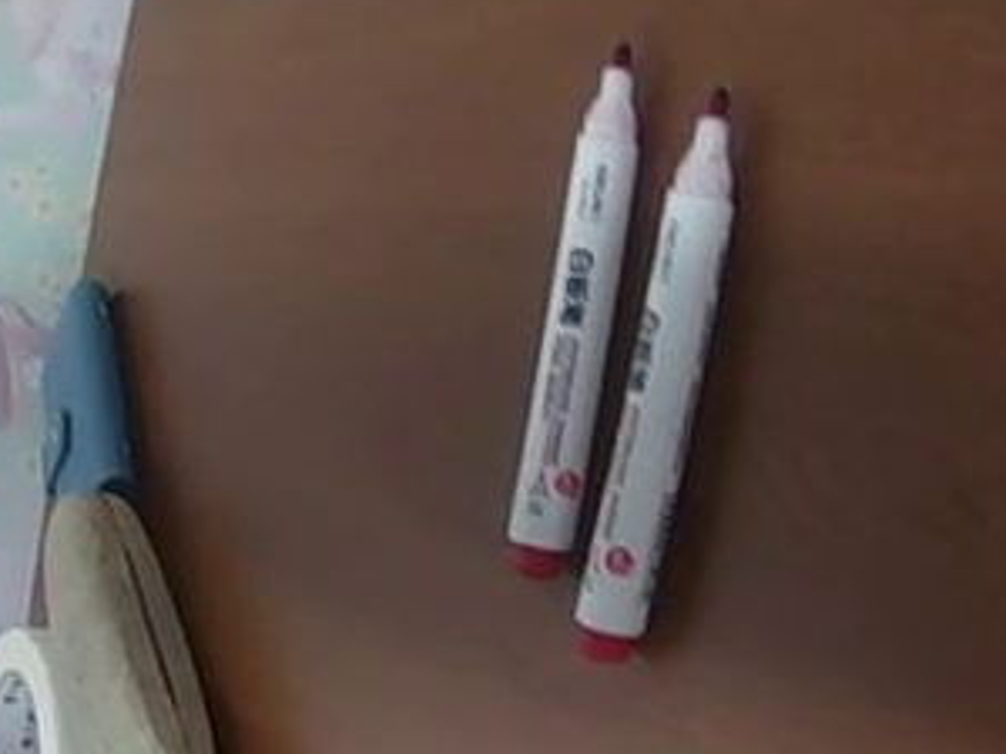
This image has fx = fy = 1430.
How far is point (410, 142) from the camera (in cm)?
43.9
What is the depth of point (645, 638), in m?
0.32
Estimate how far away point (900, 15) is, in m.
0.28
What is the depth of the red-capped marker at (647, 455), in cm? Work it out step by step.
True size ≈ 13.1 cm
Edge pixels: (602, 662), (726, 96)
Size in the image = √((726 − 602)² + (662 − 96)²) = 579 px
Distance = focal length × true size ÷ size in the image = 1430 × 13.1 ÷ 579 = 32.4 cm
